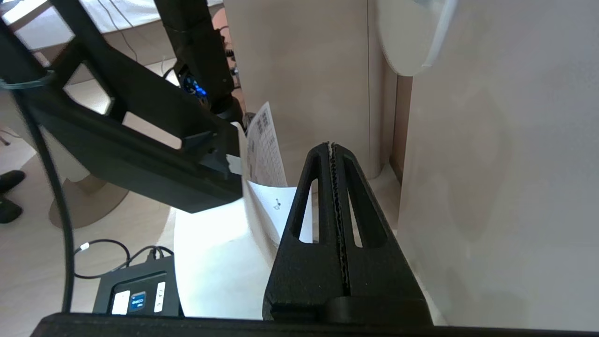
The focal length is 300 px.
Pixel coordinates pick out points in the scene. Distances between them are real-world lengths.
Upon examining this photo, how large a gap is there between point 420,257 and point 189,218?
783mm

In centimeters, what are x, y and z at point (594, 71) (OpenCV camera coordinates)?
(26.5, -8.6, 26.6)

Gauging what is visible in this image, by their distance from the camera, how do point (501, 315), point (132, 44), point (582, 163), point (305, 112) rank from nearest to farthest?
point (582, 163)
point (501, 315)
point (305, 112)
point (132, 44)

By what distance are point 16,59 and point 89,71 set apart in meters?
0.07

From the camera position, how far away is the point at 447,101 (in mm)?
494

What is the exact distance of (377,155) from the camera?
3.789 ft

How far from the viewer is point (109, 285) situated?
1.502 feet

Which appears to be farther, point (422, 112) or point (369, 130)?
point (369, 130)

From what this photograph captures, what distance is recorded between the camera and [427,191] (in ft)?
2.20

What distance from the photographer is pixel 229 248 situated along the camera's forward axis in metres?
0.24

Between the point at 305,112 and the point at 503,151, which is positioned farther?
the point at 305,112

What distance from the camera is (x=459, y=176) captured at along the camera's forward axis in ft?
1.73

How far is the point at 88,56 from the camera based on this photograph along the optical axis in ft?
0.71

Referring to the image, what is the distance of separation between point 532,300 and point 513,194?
0.17 m

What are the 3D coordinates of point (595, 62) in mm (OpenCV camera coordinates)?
(263, -92, 263)

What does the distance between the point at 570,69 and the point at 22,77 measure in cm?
42.5

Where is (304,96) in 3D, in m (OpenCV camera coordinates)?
(0.020, -0.217, 0.920)

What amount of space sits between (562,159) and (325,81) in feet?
2.18

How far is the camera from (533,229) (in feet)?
1.30

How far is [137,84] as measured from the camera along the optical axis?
240 millimetres

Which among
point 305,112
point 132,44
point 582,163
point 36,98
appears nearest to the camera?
point 36,98

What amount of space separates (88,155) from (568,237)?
47.9 cm

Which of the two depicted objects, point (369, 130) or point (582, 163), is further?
point (369, 130)
